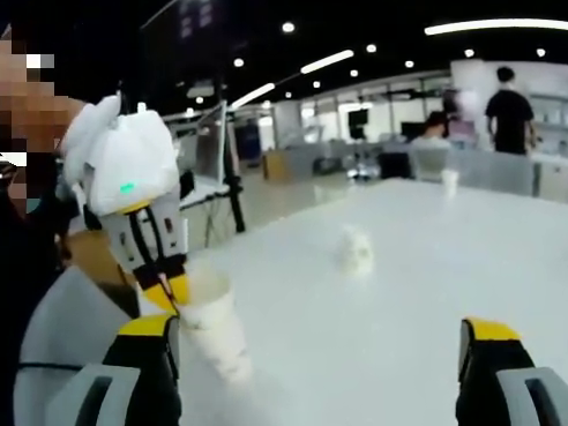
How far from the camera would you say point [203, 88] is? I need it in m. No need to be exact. 4.9
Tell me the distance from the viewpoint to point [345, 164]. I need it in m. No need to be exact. 5.5
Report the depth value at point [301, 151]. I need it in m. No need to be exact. 5.4
